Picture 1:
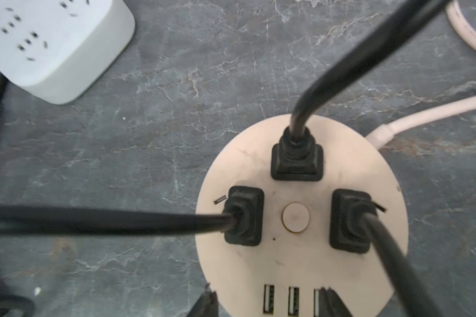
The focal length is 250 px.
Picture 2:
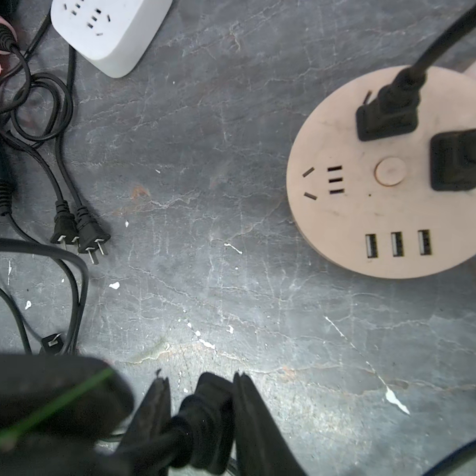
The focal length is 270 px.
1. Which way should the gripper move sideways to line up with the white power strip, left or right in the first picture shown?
left
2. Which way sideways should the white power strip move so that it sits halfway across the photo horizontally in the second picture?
right
